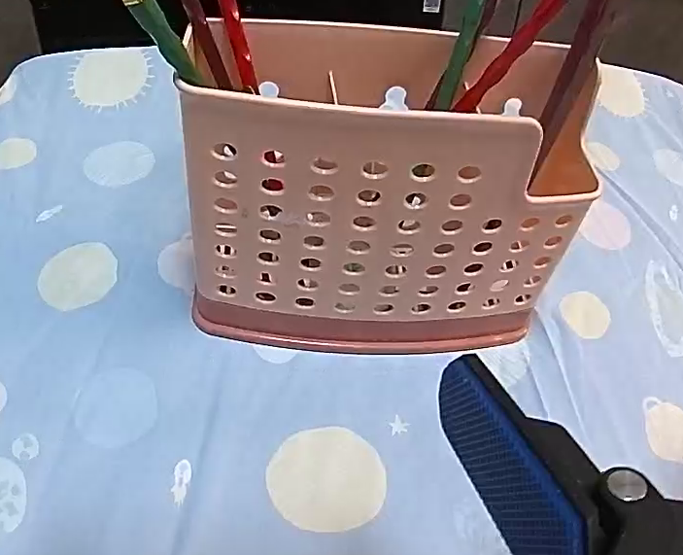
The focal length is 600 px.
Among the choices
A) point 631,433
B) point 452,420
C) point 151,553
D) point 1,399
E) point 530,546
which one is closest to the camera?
point 530,546

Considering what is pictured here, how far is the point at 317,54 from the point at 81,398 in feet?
0.646

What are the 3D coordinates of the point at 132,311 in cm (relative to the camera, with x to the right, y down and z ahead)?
(-11.0, 2.0, 30.5)

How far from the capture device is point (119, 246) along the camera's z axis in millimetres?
332

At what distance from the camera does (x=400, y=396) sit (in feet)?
0.975

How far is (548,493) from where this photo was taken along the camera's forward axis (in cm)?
8.2

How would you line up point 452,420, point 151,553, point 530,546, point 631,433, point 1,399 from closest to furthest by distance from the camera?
point 530,546 → point 452,420 → point 151,553 → point 1,399 → point 631,433

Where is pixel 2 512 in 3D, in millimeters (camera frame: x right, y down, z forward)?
(-143, 113, 223)

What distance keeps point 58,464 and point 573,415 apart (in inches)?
10.10

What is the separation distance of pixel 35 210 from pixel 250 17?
54.0cm

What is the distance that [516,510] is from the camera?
0.091 metres

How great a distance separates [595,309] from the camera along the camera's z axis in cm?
34.6

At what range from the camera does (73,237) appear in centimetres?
33.1

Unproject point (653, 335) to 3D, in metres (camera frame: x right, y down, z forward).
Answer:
(0.197, 0.042, 0.337)

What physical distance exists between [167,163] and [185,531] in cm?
24.3

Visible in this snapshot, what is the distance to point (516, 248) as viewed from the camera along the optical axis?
10.58 inches

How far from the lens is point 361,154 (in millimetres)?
215

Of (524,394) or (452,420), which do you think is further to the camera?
(524,394)

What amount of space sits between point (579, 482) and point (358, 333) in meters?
0.224

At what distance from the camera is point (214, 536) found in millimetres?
239

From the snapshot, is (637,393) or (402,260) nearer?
(402,260)

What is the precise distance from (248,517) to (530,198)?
17.9cm
